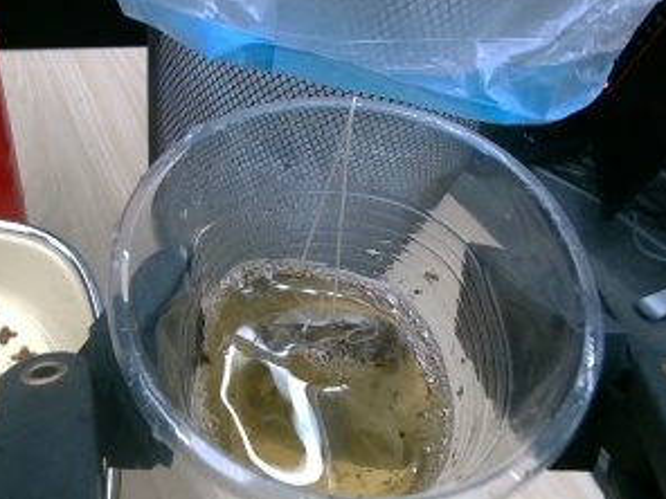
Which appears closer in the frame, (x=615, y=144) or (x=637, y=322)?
(x=637, y=322)

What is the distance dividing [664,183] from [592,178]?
0.846 ft

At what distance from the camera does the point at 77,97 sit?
0.422 m

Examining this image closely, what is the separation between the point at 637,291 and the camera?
5.125ft

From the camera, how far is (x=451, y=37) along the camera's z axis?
0.567ft

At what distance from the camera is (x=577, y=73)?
0.193 metres

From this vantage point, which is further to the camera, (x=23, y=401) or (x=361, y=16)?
(x=361, y=16)

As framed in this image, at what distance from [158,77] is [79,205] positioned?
135mm

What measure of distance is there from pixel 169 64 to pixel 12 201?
0.106 m

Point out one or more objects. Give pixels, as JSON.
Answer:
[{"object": "tea bag", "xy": [307, 380]}, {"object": "clear plastic cup", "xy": [352, 313]}]

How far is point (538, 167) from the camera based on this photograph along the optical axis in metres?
1.906

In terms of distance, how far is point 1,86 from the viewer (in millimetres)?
200

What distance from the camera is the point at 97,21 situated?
3.857 ft

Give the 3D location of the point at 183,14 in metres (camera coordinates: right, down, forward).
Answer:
(-0.055, -0.086, 0.173)

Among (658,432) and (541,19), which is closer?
(658,432)

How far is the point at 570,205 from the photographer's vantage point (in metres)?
1.789

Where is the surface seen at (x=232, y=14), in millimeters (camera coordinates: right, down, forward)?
(-34, -81, 164)
